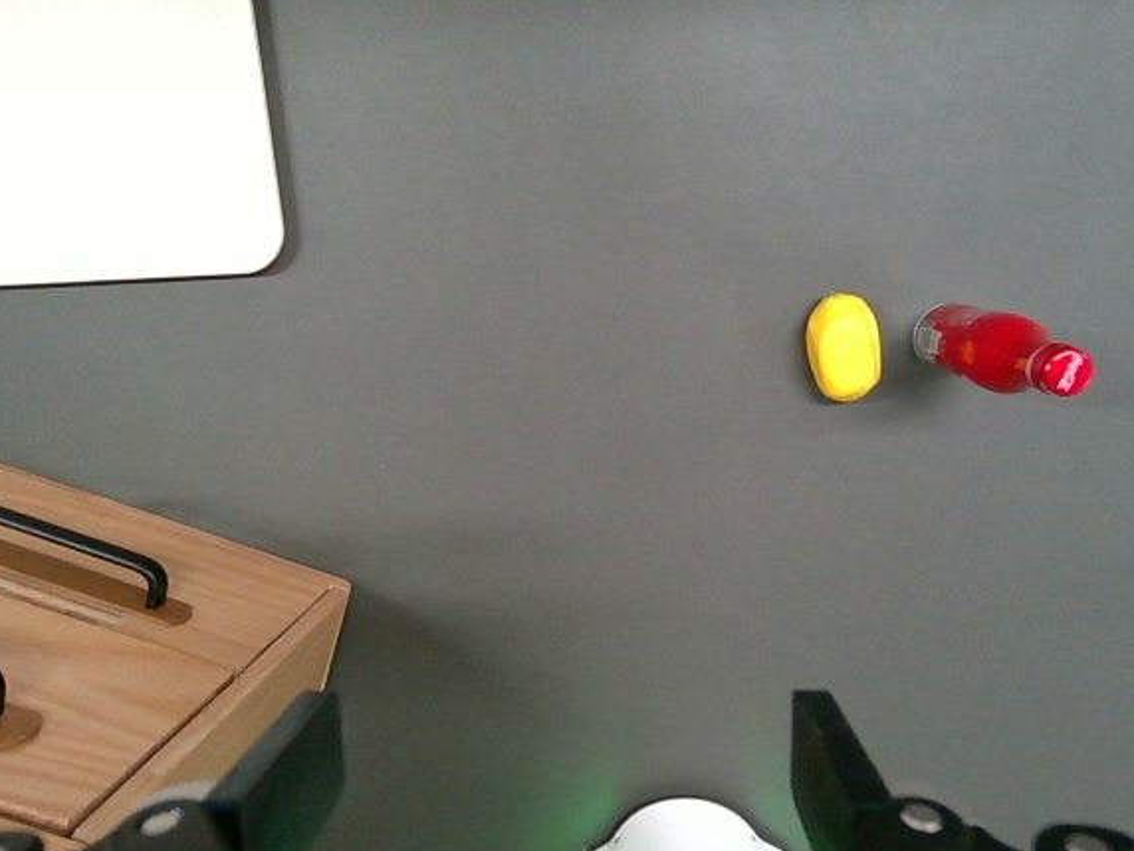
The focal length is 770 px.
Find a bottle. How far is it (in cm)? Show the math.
Location: (1004, 352)
Opposite edges: (987, 387), (1020, 317)
Span in the image = sqrt((1020 - 987)^2 + (387 - 317)^2) = 77 px
Physical span: about 4.7 cm
Distance from the camera = focal length * physical span / span in the image = 770 * 4.7 / 77 = 47.0 cm
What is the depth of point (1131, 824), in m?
0.694
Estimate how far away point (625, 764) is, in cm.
69.4
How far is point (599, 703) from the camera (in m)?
0.680
